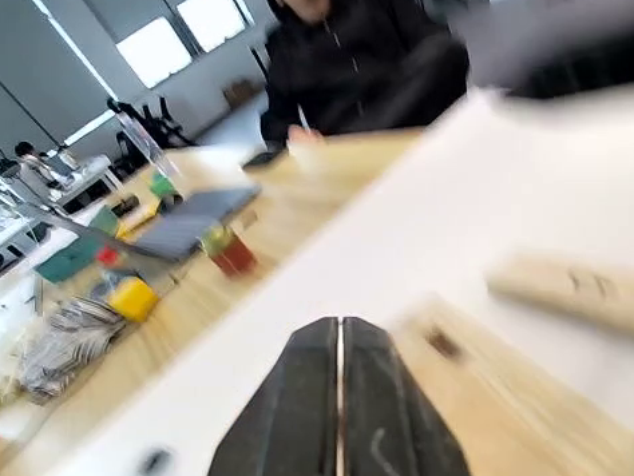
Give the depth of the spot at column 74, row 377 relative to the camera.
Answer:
I'd estimate 60.3 centimeters.
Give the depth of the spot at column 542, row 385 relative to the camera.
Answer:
I'd estimate 23.2 centimeters.
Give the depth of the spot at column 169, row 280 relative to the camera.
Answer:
I'd estimate 72.1 centimeters.
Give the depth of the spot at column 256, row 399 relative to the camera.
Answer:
I'd estimate 6.5 centimeters.
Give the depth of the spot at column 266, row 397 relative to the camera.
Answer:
I'd estimate 6.5 centimeters.
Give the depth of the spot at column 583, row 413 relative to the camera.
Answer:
I'd estimate 20.9 centimeters.
